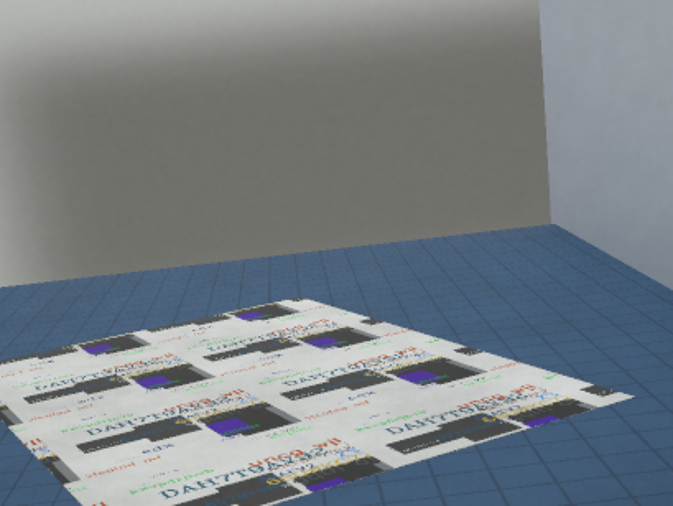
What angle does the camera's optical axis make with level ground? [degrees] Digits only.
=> 10
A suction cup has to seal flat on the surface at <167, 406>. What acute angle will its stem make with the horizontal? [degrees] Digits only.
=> 90
